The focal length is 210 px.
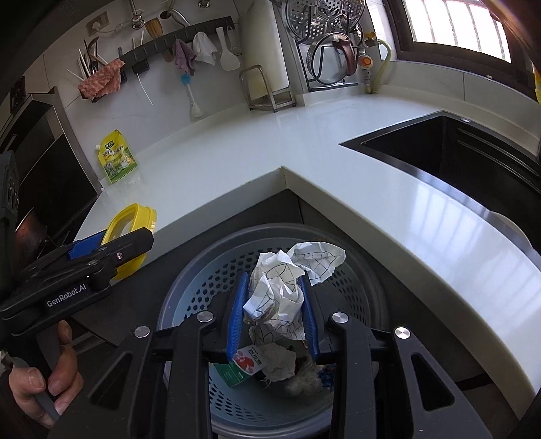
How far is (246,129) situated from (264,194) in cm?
29.1

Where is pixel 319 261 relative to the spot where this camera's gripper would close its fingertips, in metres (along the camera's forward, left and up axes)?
(0.009, -0.031, 0.015)

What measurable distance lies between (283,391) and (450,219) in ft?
1.247

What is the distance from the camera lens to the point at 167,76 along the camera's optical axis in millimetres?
521

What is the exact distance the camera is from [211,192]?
0.267 meters

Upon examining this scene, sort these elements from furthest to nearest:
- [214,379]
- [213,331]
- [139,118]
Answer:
[139,118] → [214,379] → [213,331]

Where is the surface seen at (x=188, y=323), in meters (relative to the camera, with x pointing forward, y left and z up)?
(0.071, 0.032, -0.036)

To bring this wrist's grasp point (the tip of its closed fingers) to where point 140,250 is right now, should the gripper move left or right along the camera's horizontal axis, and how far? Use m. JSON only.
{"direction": "left", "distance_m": 0.101}

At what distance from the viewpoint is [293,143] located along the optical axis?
1.058ft

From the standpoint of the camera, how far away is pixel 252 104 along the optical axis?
685 mm

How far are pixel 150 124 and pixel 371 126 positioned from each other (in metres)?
0.717

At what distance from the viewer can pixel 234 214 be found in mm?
278

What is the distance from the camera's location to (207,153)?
421 millimetres

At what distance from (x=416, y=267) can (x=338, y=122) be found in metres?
0.343

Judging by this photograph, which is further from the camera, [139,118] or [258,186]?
[139,118]

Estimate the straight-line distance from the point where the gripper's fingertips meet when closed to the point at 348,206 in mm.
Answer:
102

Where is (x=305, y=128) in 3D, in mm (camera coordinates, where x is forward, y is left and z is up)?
(372, -65, 200)

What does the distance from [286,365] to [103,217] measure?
19.81 inches

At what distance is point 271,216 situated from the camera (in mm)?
316

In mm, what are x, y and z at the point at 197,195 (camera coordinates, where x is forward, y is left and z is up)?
(274, 104, 49)

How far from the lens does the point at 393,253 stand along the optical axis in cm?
14.4

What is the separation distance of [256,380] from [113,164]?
0.812 metres

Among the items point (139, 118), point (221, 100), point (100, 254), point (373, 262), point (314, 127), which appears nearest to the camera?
point (100, 254)

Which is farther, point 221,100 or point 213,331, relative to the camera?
point 221,100

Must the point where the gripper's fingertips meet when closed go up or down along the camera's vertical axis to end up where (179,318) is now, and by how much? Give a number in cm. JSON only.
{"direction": "down", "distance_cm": 8.5}

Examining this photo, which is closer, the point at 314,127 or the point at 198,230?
the point at 198,230

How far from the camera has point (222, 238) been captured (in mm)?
292
